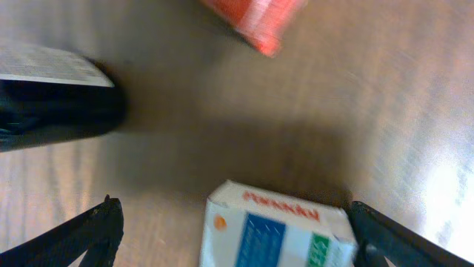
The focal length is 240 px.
For alignment with the dark bottle @ (63,103), the direction of travel is left.
For alignment with the slim white cardboard Panadol carton @ (270,229), the direction of travel is right.
On the wrist cam picture, the dark bottle @ (63,103) is away from where the fingers aim, vertically, by 42 millimetres up.
In the gripper's forward direction, the gap from the tips to the dark bottle @ (63,103) measures 18 millimetres.
In camera coordinates, the slim white cardboard Panadol carton @ (270,229) has a depth of 80 millimetres.
